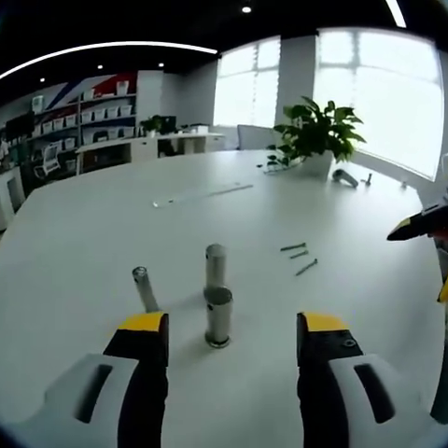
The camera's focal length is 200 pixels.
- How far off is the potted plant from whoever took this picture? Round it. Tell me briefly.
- The potted plant is at a depth of 70 cm.
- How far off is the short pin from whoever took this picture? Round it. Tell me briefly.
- The short pin is at a depth of 14 cm.
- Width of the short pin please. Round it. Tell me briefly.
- The width of the short pin is 2 cm.
